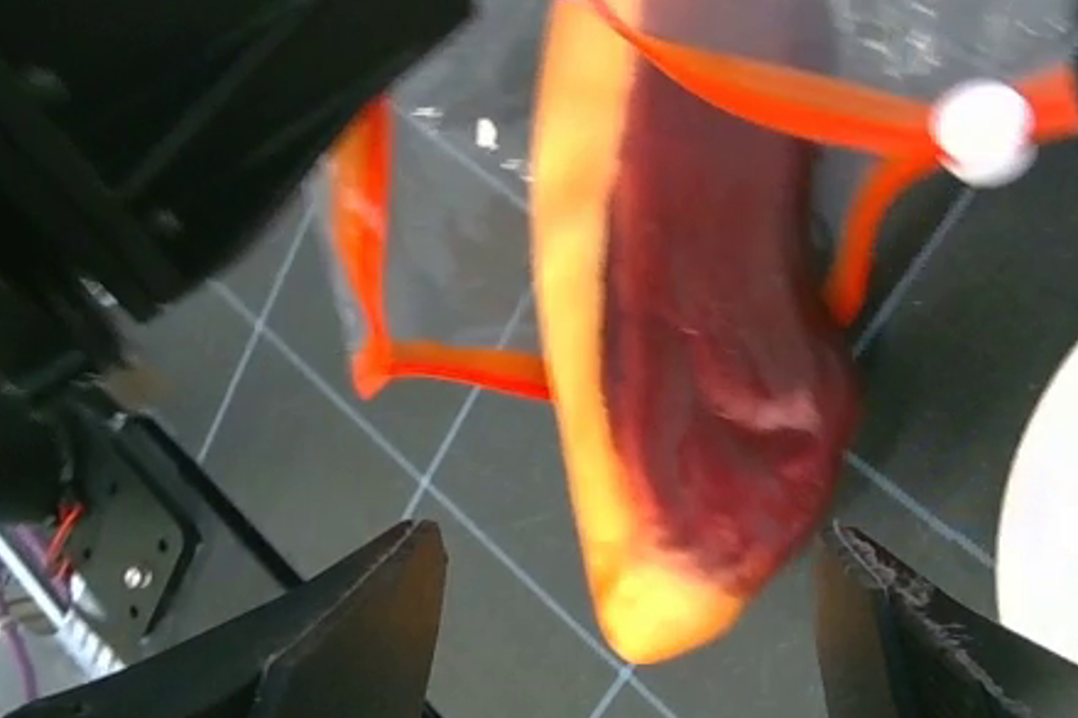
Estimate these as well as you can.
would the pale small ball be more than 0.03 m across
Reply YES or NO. NO.
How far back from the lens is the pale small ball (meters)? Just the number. 0.172
